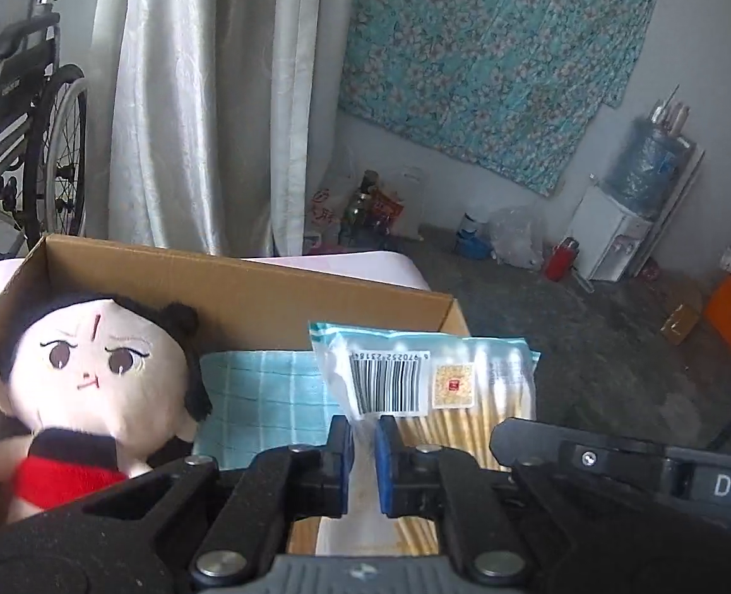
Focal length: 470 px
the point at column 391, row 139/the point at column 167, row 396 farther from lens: the point at column 391, row 139
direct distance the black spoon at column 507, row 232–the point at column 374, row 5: not in frame
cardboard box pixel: column 244, row 290
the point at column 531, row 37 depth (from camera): 4.7 ft
